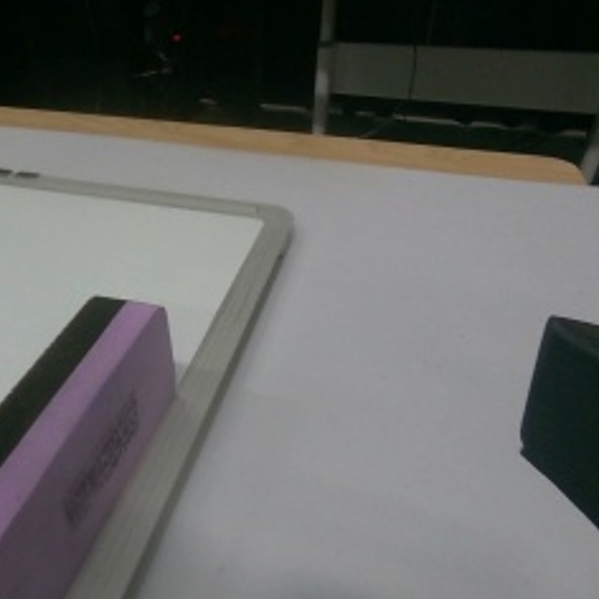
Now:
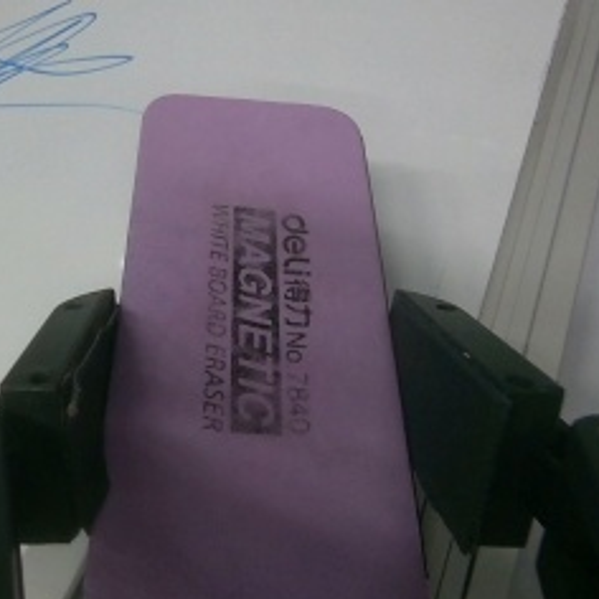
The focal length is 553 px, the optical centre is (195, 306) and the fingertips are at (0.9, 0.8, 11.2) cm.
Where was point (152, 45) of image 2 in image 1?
[1, 267]
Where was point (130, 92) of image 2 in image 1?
out of view
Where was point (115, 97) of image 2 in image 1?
out of view
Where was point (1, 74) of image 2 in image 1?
out of view
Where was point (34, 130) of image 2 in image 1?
out of view
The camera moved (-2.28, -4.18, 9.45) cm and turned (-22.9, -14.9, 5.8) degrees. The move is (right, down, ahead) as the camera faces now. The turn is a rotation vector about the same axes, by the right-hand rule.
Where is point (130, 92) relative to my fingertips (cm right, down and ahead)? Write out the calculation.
Same point in image 1: out of view, so can't triangulate
Estimated depth ≈ 20.6 cm
Right of the camera = (x − centre x) × depth ÷ focal length = (130 − 195) × 20.6 ÷ 553 = -2.4 cm
Down from the camera = (y − centre y) × depth ÷ focal length = (92 − 306) × 20.6 ÷ 553 = -8.0 cm
From the fingertips = (right, down, depth) − fingertips = (-2.4, -8.0, 20.6) − (0.9, 0.8, 11.2) = (-3.3, -8.8, 9.4) cm
If I closed now, would that point be between the fingertips? no
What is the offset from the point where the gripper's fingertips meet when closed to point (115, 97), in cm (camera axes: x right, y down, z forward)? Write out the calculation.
Same point in image 1: out of view, so can't triangulate
Estimated depth ≈ 20.7 cm
Right of the camera = (x − centre x) × depth ÷ focal length = (115 − 195) × 20.7 ÷ 553 = -3.0 cm
Down from the camera = (y − centre y) × depth ÷ focal length = (97 − 306) × 20.7 ÷ 553 = -7.8 cm
From the fingertips = (right, down, depth) − fingertips = (-3.0, -7.8, 20.7) − (0.9, 0.8, 11.2) = (-3.9, -8.6, 9.5) cm
If I closed now, would that point be between the fingertips? no
